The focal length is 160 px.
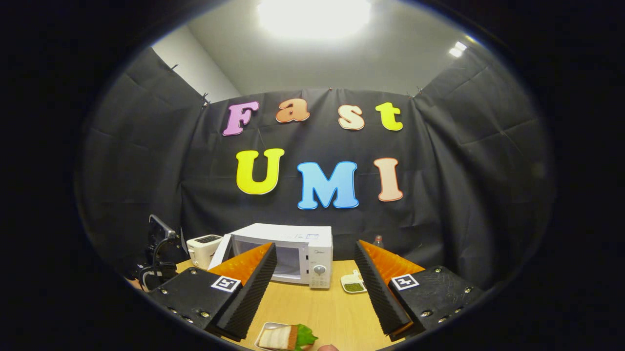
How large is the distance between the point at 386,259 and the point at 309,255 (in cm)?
44.4

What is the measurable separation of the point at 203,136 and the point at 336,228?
1.21m

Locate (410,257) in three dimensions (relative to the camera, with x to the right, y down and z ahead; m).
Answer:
(0.612, 0.569, 0.734)

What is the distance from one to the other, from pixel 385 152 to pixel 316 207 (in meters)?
0.59

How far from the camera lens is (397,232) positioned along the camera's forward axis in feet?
2.64

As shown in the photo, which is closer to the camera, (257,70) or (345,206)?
(345,206)

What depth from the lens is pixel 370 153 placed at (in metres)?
0.92

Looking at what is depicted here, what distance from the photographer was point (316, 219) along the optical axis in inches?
33.72

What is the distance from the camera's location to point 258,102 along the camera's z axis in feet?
3.33

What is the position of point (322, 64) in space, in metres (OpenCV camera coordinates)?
(0.113, -1.882, 1.704)

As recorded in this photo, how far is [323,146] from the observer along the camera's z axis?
3.073ft

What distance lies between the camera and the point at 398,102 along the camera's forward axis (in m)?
0.98

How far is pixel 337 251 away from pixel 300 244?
0.41 m

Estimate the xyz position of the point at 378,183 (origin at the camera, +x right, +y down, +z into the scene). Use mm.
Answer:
(383, 31, 884)

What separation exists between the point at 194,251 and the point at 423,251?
1.27 m

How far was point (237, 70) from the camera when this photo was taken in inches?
67.01

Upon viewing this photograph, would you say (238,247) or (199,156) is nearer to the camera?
(238,247)

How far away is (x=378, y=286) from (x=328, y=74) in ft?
8.73

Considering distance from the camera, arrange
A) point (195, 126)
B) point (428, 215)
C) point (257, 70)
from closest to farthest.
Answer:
point (428, 215)
point (195, 126)
point (257, 70)

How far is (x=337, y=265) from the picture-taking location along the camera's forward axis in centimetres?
68.4

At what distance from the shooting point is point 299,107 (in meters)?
1.00

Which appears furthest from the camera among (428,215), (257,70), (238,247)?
(257,70)

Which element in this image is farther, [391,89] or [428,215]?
[391,89]
